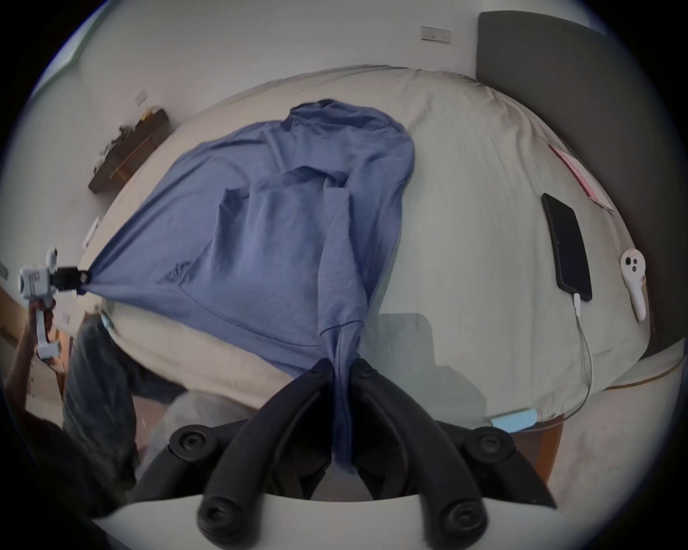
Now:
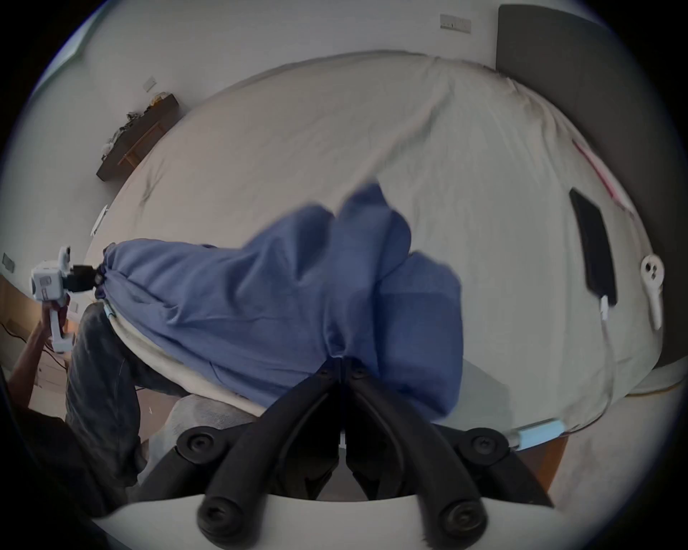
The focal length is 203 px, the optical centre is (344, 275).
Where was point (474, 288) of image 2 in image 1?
[443, 286]
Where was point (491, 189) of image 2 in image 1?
[461, 196]
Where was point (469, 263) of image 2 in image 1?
[438, 264]
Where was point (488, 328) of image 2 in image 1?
[456, 321]
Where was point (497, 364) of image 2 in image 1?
[467, 352]
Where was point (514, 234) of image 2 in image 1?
[482, 236]
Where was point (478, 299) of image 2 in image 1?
[446, 296]
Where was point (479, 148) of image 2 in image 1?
[452, 158]
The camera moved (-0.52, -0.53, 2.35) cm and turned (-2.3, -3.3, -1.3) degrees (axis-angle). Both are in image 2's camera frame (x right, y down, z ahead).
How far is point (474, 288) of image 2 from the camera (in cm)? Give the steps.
Same point in image 1: (443, 286)
Lens distortion: too large to triangulate
Depth by eye ≈ 13.8 cm
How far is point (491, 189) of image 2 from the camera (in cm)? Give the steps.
Same point in image 1: (461, 196)
Lens distortion: too large to triangulate
Depth by eye ≈ 17.0 cm
